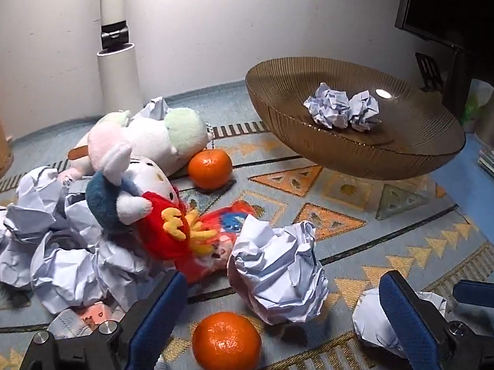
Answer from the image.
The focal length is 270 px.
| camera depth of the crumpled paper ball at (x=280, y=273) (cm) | 13.9 |
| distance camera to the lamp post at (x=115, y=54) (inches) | 8.2 |
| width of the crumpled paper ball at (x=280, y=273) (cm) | 5.7 |
